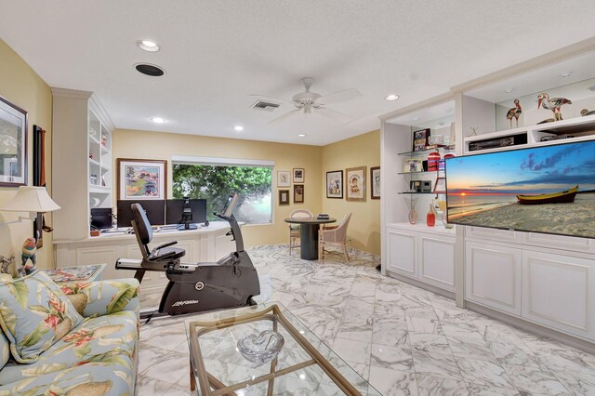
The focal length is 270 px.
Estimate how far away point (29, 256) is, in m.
2.186
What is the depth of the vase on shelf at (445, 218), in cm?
351.1
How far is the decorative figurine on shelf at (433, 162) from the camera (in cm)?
374.0
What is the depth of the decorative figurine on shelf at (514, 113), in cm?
279.5
